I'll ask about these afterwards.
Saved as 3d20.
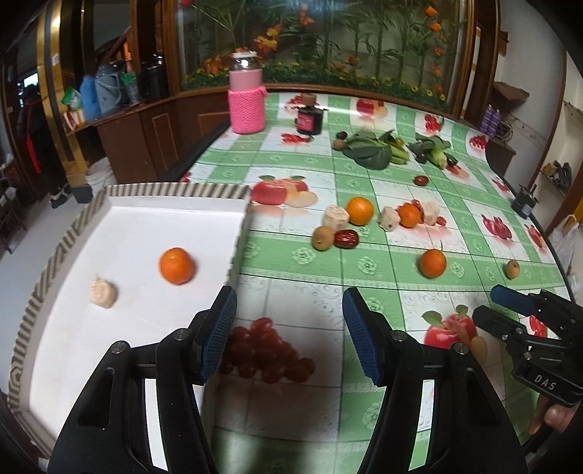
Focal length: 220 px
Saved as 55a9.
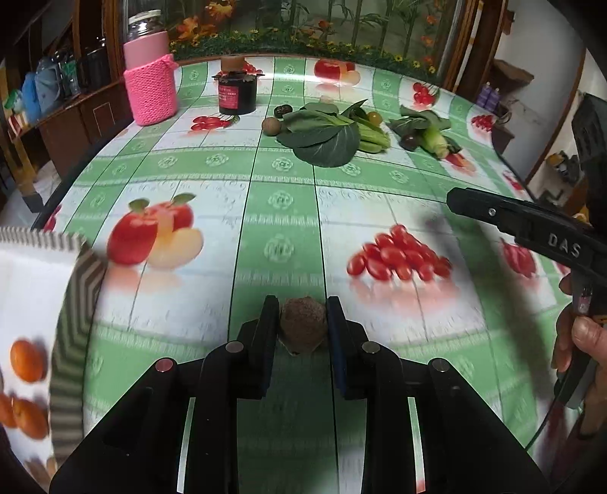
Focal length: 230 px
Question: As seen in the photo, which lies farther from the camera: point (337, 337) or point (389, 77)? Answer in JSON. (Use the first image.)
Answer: {"value": "point (389, 77)"}

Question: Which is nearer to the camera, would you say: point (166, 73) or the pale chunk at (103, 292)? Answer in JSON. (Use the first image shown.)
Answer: {"value": "pale chunk at (103, 292)"}

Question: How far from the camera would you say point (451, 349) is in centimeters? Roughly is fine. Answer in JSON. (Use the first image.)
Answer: {"value_cm": 6}

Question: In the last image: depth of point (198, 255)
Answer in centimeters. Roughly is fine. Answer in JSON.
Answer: {"value_cm": 15}

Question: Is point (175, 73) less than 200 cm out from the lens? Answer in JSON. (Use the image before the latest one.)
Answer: {"value": true}

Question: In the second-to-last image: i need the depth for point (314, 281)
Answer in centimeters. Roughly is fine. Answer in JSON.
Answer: {"value_cm": 21}

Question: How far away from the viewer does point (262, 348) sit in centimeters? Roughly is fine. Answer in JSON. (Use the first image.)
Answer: {"value_cm": 16}

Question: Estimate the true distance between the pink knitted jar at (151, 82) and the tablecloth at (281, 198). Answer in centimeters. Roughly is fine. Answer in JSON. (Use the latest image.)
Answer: {"value_cm": 27}

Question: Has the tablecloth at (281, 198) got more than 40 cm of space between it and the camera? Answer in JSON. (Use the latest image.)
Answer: {"value": false}

